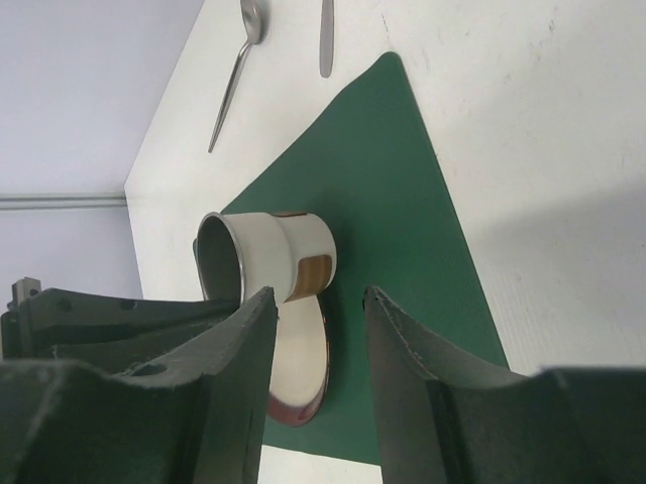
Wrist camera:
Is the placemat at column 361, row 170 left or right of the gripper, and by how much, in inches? 1.2 inches right.
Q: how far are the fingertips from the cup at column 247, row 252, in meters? 0.111 meters from the fingertips.
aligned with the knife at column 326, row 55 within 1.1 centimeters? nope
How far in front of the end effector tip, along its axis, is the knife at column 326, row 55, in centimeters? 25.1 centimeters in the pointing direction.
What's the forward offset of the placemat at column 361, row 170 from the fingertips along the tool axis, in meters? 0.162 meters in the pointing direction.
